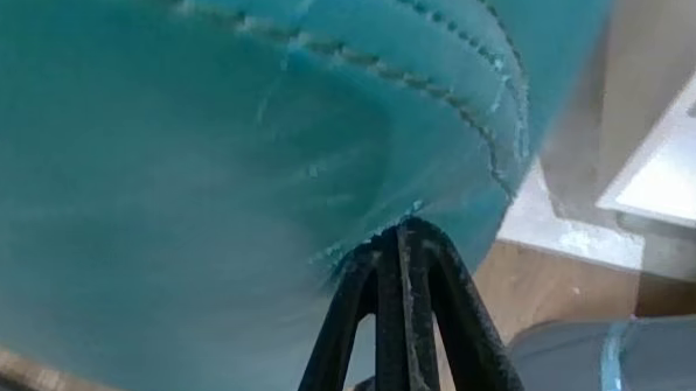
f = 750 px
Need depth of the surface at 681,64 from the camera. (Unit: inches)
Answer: 28.5 inches.
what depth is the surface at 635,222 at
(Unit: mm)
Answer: 966 millimeters.
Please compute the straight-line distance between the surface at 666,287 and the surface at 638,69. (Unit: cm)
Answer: 27.7 centimeters.
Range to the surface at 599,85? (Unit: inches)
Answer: 42.2 inches.
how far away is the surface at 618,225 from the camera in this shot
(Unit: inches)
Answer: 38.1 inches.
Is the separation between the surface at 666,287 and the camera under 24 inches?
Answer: Nope.
